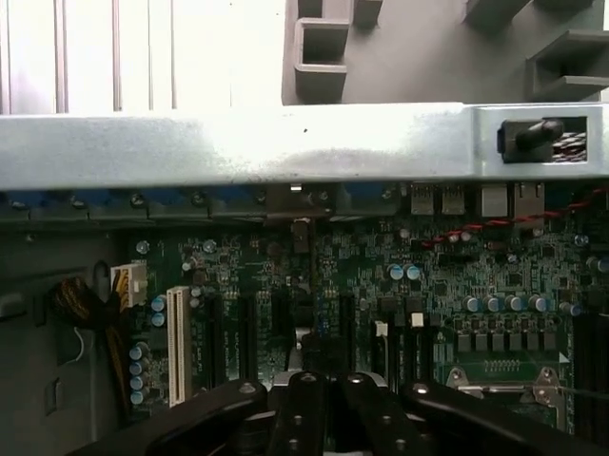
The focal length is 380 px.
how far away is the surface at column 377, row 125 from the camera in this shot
82 mm.

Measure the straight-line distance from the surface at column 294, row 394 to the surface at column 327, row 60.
204 mm.

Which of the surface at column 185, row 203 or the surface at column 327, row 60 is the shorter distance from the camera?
The surface at column 185, row 203.

